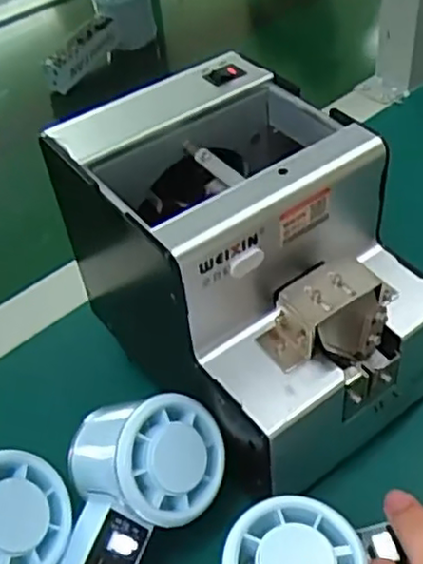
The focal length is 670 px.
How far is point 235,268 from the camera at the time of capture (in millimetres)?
296

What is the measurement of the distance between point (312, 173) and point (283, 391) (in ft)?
0.326

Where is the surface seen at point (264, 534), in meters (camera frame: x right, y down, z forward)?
(0.022, 0.103, 0.276)

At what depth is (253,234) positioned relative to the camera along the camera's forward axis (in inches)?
11.47

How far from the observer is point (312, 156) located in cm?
31.3

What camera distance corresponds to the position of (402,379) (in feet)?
1.149

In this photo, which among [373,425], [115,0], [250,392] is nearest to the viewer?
[250,392]

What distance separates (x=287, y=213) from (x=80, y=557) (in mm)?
176

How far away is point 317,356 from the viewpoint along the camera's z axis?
1.028 feet

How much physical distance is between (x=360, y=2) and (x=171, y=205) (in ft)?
2.754

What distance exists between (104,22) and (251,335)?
485 millimetres

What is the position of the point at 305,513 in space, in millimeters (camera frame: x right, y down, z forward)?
(40, 97, 284)

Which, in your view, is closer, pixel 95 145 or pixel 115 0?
pixel 95 145

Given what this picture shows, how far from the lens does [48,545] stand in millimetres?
306

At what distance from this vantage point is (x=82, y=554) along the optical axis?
0.299 meters

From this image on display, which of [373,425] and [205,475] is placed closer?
[205,475]

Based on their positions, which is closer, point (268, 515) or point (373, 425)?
point (268, 515)

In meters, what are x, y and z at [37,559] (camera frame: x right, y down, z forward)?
(-0.075, 0.121, 0.299)

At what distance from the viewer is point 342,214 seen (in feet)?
1.155

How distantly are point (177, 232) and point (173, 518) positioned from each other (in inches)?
5.06

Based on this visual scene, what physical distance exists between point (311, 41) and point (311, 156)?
2.928ft

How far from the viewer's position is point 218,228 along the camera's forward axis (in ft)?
0.934

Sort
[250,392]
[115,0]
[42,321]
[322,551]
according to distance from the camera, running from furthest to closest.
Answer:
[115,0] → [42,321] → [250,392] → [322,551]
